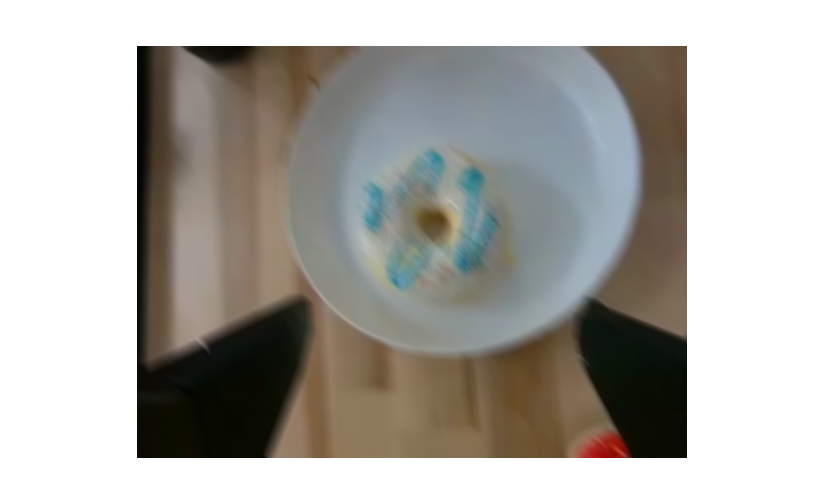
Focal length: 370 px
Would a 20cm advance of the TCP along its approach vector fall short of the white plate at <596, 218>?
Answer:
No
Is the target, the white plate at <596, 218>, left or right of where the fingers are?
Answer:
Right
